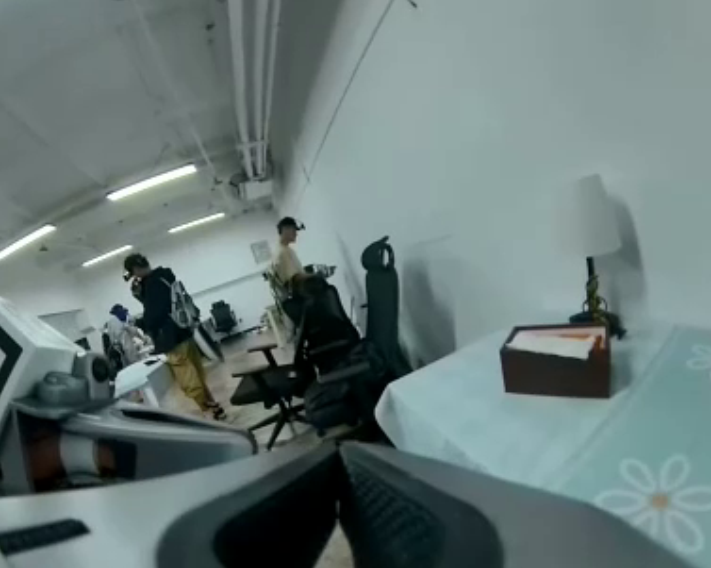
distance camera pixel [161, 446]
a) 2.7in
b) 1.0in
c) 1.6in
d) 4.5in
d)

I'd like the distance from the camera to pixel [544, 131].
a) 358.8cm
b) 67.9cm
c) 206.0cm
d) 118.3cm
b)

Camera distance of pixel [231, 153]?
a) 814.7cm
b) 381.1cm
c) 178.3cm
b)

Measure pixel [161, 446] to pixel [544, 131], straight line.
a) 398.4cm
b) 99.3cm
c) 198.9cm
b)

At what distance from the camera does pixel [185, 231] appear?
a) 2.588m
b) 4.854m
b)

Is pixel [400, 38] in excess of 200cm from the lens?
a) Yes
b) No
b)

